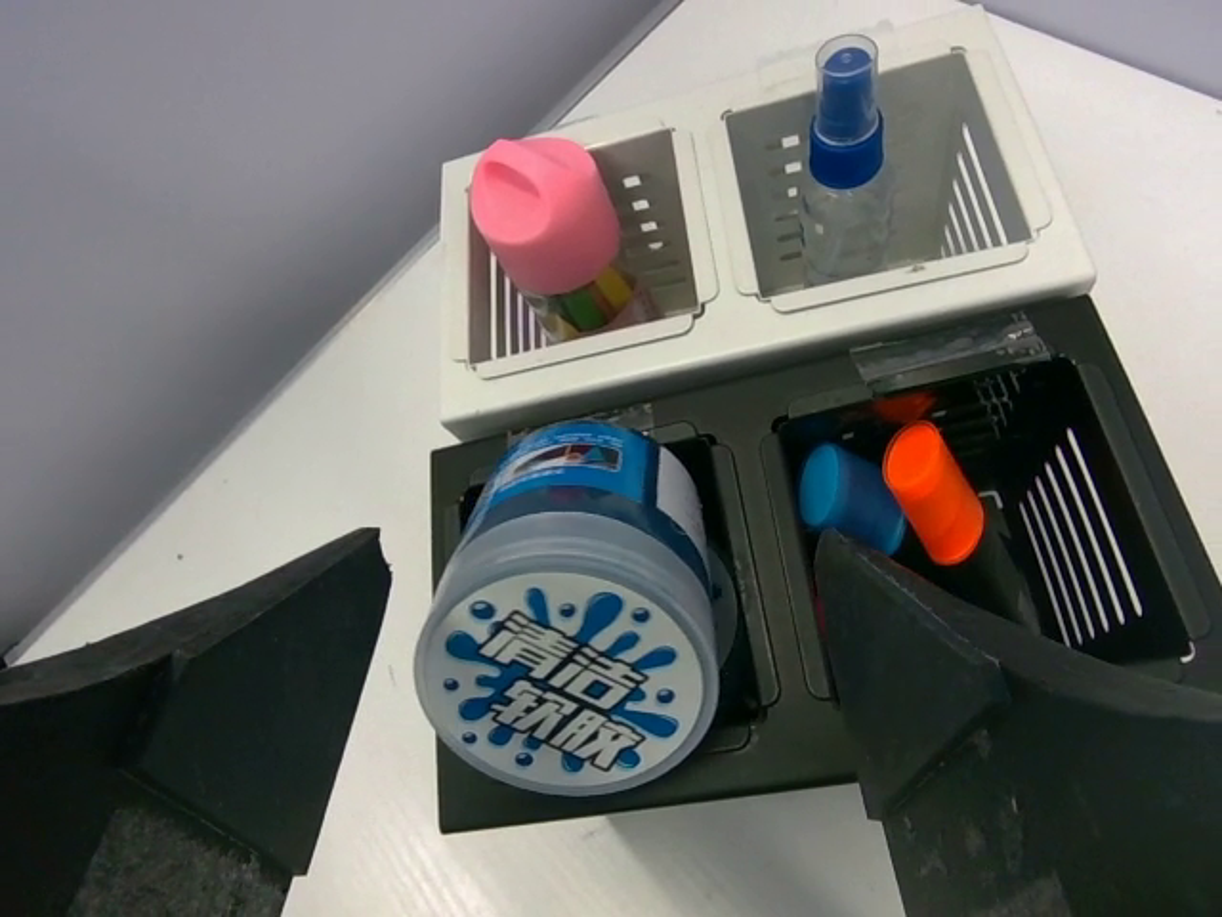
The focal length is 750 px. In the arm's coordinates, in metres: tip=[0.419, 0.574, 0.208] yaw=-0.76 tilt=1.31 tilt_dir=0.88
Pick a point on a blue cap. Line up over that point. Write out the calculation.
Blue cap: at (846, 128)
Going straight down, the gripper lands at: (598, 549)
Gap right in the image ≈ 0.064 m
Gap up in the image ≈ 0.133 m
Image right, in the arm's axes = (cos(yaw), sin(yaw)) = (cos(-0.76), sin(-0.76)) = (0.725, -0.689)
Image up, in the arm's axes = (-sin(yaw), cos(yaw)) = (0.689, 0.725)
Move = gap right × image right + gap up × image up = 0.064 × (0.725, -0.689) + 0.133 × (0.689, 0.725) = (0.138, 0.052) m
Goal = tip + move = (0.419, 0.574) + (0.138, 0.052) = (0.557, 0.626) m
Distance to move = √(0.138² + 0.052²) = 0.147 m
Lined up before moving (within 0.02 m)? 0.147 ≥ 0.02, so no
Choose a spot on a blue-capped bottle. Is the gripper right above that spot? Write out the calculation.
Blue-capped bottle: at (846, 195)
Going straight down, the gripper lands at: (598, 549)
Gap right in the image ≈ 0.062 m
Gap up in the image ≈ 0.131 m
Image right, in the arm's axes = (cos(yaw), sin(yaw)) = (cos(-0.76), sin(-0.76)) = (0.725, -0.689)
Image up, in the arm's axes = (-sin(yaw), cos(yaw)) = (0.689, 0.725)
Move = gap right × image right + gap up × image up = 0.062 × (0.725, -0.689) + 0.131 × (0.689, 0.725) = (0.135, 0.052) m
Goal = tip + move = (0.419, 0.574) + (0.135, 0.052) = (0.554, 0.626) m
Distance to move = √(0.135² + 0.052²) = 0.145 m
Lined up (within 0.02 m)? 0.145 ≥ 0.02, so no
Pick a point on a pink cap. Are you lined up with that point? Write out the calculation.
Pink cap: at (545, 218)
Going straight down, the gripper lands at: (598, 549)
Gap right in the image ≈ -0.026 m
Gap up in the image ≈ 0.110 m
Image right, in the arm's axes = (cos(yaw), sin(yaw)) = (cos(-0.76), sin(-0.76)) = (0.725, -0.689)
Image up, in the arm's axes = (-sin(yaw), cos(yaw)) = (0.689, 0.725)
Move = gap right × image right + gap up × image up = -0.026 × (0.725, -0.689) + 0.110 × (0.689, 0.725) = (0.057, 0.098) m
Goal = tip + move = (0.419, 0.574) + (0.057, 0.098) = (0.476, 0.672) m
Distance to move = √(0.057² + 0.098²) = 0.113 m
Lined up (within 0.02 m)? 0.113 ≥ 0.02, so no
